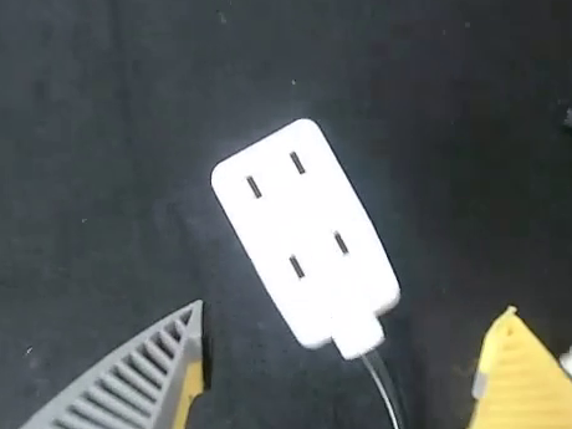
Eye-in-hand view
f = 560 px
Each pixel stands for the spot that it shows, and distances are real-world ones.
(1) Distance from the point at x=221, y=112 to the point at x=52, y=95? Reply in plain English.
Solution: The segment joining the point at x=52, y=95 and the point at x=221, y=112 has a length of 49 mm.
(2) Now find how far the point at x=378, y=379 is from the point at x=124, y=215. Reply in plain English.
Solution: Taking depth into account, the point at x=124, y=215 and the point at x=378, y=379 are 85 mm apart.
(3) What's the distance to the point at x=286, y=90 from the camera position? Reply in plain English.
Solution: The point at x=286, y=90 lies at roughly 154 mm from the camera.
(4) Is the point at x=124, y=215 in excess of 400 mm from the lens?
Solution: no
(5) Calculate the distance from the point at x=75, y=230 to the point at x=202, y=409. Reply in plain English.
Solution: Straight-line distance, the point at x=75, y=230 to the point at x=202, y=409: 64 mm.
